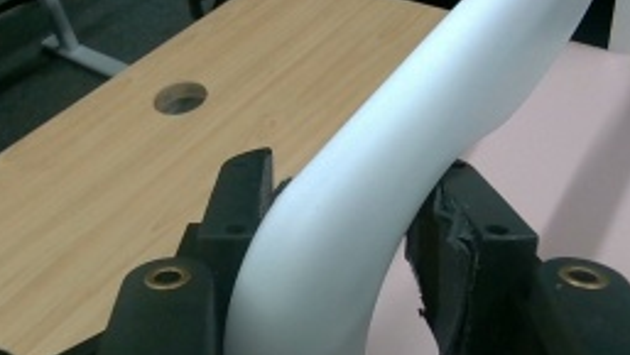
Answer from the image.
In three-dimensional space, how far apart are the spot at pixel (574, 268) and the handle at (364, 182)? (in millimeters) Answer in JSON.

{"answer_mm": 34}

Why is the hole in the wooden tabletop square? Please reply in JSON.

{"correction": "The hole in the tabletop is round, not square."}

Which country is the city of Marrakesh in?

Morocco

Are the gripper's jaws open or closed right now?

Partly open, around a white object

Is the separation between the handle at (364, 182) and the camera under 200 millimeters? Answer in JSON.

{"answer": true}

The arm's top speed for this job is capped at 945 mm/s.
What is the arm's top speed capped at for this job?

The arm's top speed is capped at 945 mm/s.

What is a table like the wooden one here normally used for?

It is normally used as a flat surface for working or putting things on.

